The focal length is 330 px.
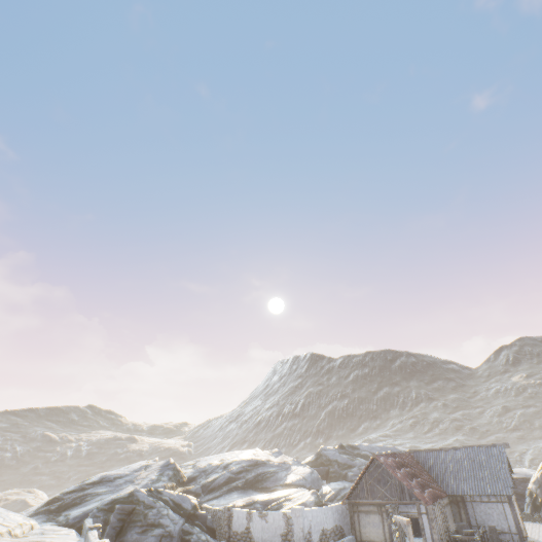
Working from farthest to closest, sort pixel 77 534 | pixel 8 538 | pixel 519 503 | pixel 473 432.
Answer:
pixel 473 432
pixel 519 503
pixel 77 534
pixel 8 538

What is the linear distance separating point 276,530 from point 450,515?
510 inches

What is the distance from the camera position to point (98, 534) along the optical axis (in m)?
19.1

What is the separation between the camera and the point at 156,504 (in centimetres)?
2386

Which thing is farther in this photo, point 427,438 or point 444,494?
point 427,438

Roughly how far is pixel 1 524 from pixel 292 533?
19.1m

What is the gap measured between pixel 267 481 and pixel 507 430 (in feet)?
214

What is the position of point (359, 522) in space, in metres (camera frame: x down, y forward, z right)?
(18.00, 21.83, 6.33)

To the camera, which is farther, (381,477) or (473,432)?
(473,432)

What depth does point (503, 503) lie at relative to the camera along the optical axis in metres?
21.2

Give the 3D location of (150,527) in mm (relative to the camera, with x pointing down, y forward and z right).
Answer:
(17810, 22215, -8103)

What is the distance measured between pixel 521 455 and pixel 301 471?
157ft

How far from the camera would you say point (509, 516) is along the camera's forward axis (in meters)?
20.7

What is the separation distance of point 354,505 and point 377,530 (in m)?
2.07

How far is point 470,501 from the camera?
22.3 metres

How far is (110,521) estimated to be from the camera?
2302cm

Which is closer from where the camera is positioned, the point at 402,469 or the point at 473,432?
the point at 402,469

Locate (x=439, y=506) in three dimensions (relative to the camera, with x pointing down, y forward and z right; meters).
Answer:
(16.37, 20.90, 11.64)

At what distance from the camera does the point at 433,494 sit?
2115cm

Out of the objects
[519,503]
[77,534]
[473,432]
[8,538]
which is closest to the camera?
[8,538]

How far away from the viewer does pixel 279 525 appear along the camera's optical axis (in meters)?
20.6

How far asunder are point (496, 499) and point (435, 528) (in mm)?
6162

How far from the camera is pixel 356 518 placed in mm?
22050
